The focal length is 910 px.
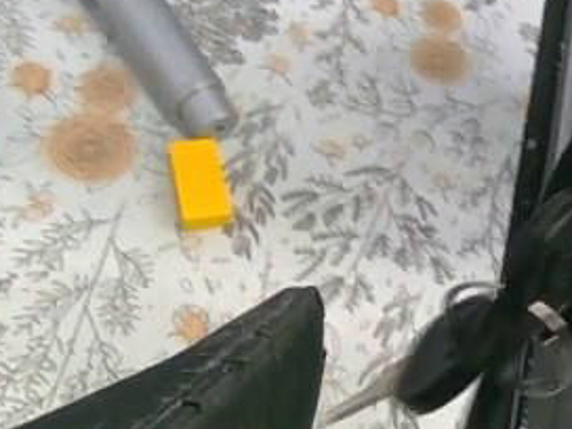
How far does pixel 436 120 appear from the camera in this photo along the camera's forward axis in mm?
567

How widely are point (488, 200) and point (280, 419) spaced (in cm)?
43.5

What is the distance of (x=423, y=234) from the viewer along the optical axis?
52.3cm

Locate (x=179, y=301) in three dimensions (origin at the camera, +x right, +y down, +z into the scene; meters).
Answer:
(-0.050, 0.044, 0.488)

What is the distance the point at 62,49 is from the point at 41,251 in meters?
0.130

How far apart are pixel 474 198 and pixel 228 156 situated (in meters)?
0.144

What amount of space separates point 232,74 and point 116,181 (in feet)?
0.324

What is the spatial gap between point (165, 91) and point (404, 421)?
0.226 meters

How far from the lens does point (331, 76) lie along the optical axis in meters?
0.576

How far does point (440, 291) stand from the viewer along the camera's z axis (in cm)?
50.4

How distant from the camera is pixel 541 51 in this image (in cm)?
60.9

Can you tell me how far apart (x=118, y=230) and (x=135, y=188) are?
27 mm

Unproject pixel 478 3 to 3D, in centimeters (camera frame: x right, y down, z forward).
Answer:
(13.4, -15.0, 62.6)

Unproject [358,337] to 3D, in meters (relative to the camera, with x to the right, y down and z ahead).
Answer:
(0.039, 0.065, 0.486)

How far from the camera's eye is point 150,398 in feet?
0.341

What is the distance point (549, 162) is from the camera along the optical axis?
56.0 cm

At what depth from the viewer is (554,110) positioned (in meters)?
0.582

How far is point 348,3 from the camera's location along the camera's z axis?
61.0 centimetres
